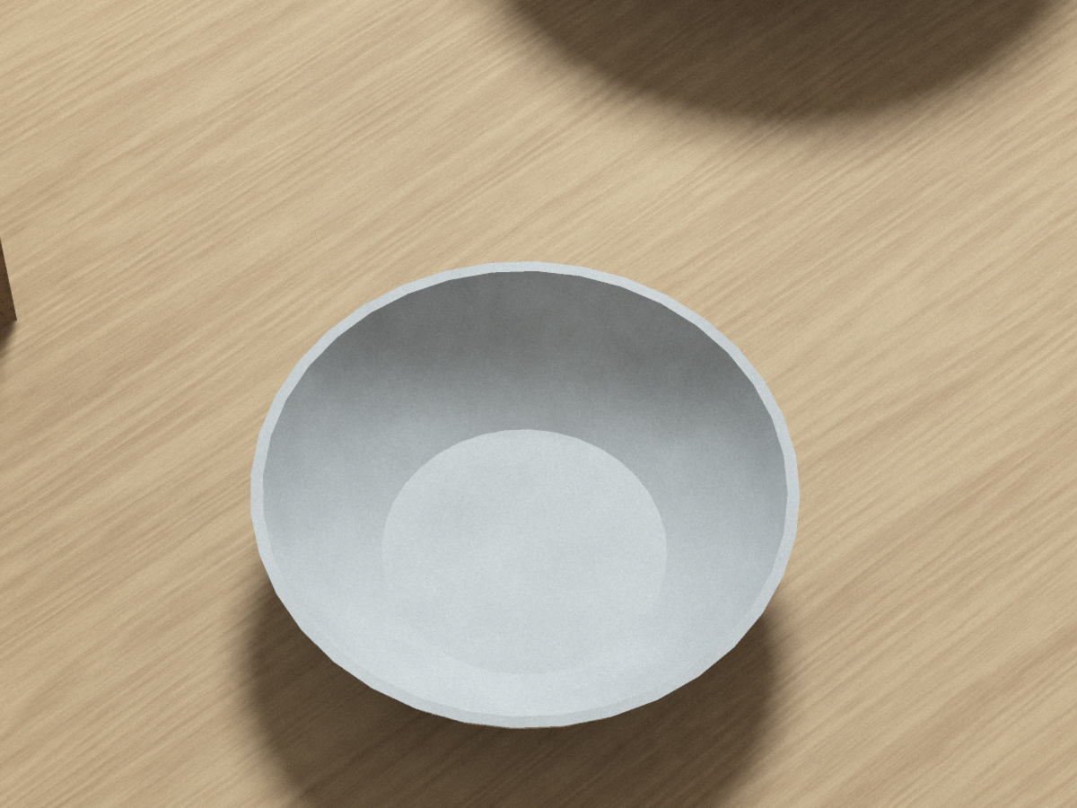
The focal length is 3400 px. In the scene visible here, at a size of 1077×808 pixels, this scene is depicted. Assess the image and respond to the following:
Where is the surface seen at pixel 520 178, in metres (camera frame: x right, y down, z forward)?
(-0.005, -0.062, 0.931)

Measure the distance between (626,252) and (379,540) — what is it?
0.373 ft

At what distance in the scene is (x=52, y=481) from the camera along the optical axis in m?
0.88

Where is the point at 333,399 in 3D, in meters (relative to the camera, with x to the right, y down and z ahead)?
(-0.052, -0.001, 0.862)

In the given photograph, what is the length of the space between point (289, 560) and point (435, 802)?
0.07m

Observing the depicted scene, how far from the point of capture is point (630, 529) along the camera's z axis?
2.836ft

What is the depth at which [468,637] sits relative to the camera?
846mm

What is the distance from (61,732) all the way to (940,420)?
0.790 ft

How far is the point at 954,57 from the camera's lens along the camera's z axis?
0.96m

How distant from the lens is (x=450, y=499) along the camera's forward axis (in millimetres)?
869

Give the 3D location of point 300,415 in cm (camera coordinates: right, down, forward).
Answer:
(-6.0, 0.3, 85.3)

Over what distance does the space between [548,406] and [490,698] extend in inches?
3.55

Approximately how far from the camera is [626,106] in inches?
37.20

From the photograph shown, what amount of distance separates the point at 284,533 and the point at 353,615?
2.6 cm

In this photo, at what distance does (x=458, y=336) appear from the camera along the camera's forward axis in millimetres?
876

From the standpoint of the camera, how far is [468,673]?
2.750 feet

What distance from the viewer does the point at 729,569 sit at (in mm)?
843

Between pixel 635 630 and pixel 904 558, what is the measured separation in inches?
2.87
